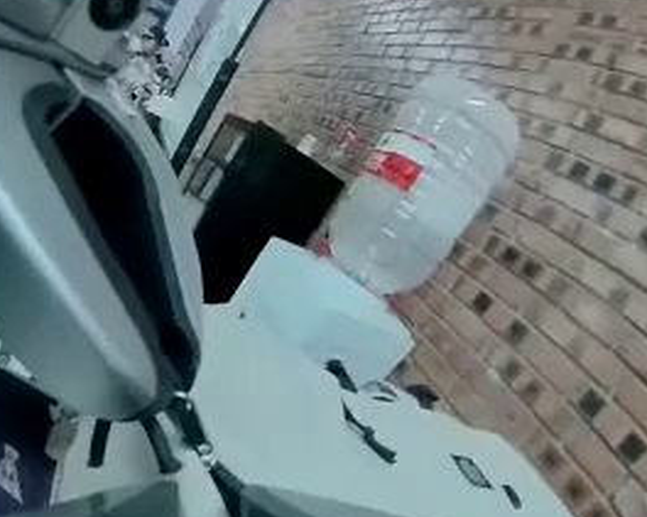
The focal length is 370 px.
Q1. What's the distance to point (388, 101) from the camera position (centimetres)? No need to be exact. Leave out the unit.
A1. 135

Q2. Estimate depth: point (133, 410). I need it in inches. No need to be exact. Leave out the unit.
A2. 3

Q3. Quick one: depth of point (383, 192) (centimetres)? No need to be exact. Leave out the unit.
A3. 73

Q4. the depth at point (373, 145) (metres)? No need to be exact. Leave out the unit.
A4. 1.33

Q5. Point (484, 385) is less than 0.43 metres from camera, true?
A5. Nope.

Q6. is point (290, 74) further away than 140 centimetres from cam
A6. Yep.

